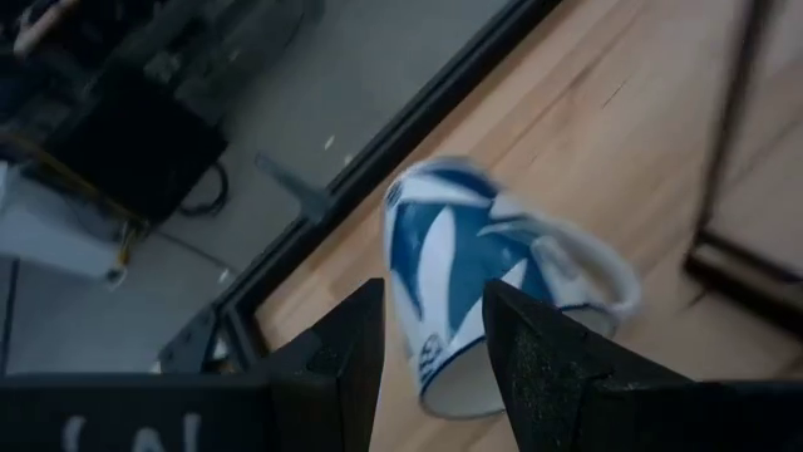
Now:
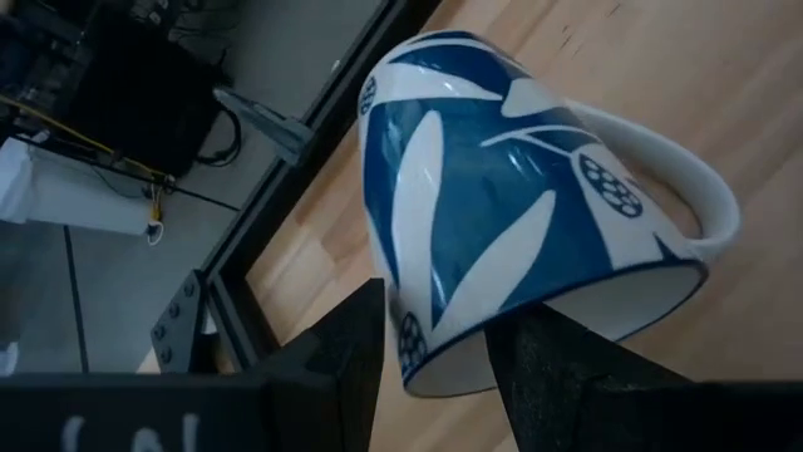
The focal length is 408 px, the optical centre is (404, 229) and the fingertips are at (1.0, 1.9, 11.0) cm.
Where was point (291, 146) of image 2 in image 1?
[318, 208]
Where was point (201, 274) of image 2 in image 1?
[216, 306]
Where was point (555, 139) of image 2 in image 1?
[521, 235]
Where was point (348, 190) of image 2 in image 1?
[357, 248]
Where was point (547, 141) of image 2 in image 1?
[516, 236]
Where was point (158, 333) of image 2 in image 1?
[166, 356]
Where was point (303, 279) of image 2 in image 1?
[307, 318]
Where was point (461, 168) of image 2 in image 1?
[465, 249]
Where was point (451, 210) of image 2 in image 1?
[459, 275]
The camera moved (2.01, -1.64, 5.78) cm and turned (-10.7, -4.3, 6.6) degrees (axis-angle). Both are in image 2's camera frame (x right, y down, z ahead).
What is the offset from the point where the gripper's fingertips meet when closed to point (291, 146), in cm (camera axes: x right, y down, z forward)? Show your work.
Match in image 1: (318, 208)
Lens distortion: small
Without the rotation = (318, 208) rotated by (10.7, 4.3, -6.6) degrees = (342, 139)
Parallax in x = 342 - 291 = 51 px
Pixels from centre = 342 - 404 = -62 px
Depth = (focal length * move right - pixels from centre * move ahead) / parallax = (408 * 2.01 - (-62) * 5.78) / 51 = (820.08 - (-358.36)) / 51 = 1178.44 / 51 = 23.1 cm
Right of the camera = (x - centre x) * depth / focal length = (291 - 404) * 23.1 / 408 = -6.4 cm
Down from the camera = (y - centre y) * depth / focal length = (146 - 229) * 23.1 / 408 = -4.7 cm
Offset = (right, down, depth) - fingertips = (-6.4, -4.7, 23.1) - (1.0, 1.9, 11.0) = (-7.4, -6.6, 12.1) cm
Would closing now pinch that exact spot? no
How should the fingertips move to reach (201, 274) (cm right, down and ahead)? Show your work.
Match in image 1: (216, 306)
Lens distortion: small
Without the rotation = (216, 306) rotated by (10.7, 4.3, -6.6) degrees = (261, 246)
Parallax in x = 261 - 201 = 60 px
Pixels from centre = 261 - 404 = -143 px
Depth = (focal length * move right - pixels from centre * move ahead) / parallax = (408 * 2.01 - (-143) * 5.78) / 60 = (820.08 - (-826.54)) / 60 = 1646.62 / 60 = 27.4 cm
Right of the camera = (x - centre x) * depth / focal length = (201 - 404) * 27.4 / 408 = -13.6 cm
Down from the camera = (y - centre y) * depth / focal length = (274 - 229) * 27.4 / 408 = 3.0 cm
Offset = (right, down, depth) - fingertips = (-13.6, 3.0, 27.4) - (1.0, 1.9, 11.0) = (-14.6, 1.1, 16.4) cm
Would closing now pinch that exact spot? no
